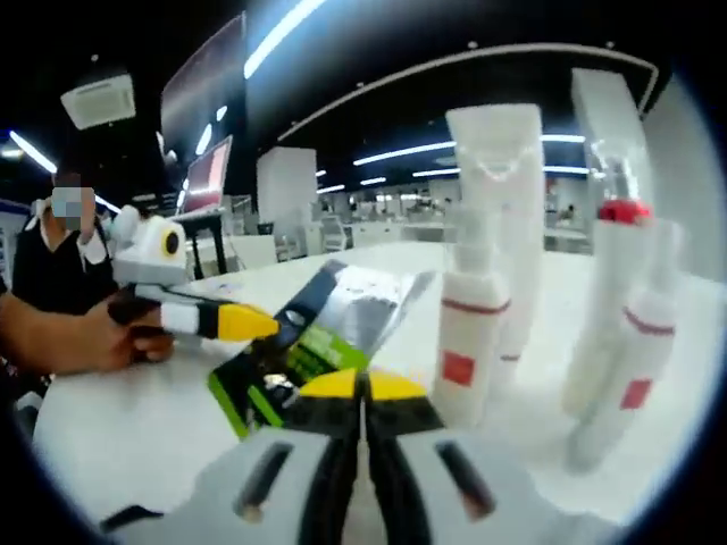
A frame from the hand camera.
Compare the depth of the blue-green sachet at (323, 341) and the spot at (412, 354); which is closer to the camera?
blue-green sachet at (323, 341)
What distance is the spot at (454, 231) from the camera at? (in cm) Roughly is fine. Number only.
9
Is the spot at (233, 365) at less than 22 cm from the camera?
yes
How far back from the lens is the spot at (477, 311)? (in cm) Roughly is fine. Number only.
8
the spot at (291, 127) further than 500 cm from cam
no
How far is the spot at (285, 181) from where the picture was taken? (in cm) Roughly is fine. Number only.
452
